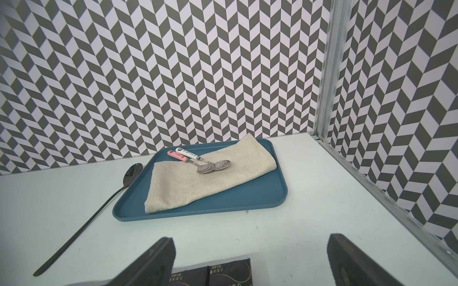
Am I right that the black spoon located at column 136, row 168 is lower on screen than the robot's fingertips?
No.
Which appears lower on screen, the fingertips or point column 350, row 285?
In the frame, point column 350, row 285 appears lower than the fingertips.
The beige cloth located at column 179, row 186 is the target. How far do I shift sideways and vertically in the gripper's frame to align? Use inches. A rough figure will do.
The gripper should go 4 in left and 4 in down.
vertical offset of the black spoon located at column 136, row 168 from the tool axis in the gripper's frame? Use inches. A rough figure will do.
Move the gripper 4 in down.
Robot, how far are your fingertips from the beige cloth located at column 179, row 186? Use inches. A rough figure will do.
9 in away.
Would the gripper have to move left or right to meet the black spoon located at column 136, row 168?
From what I can see, left.
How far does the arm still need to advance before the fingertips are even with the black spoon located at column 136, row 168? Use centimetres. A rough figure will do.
24 cm in the pointing direction.
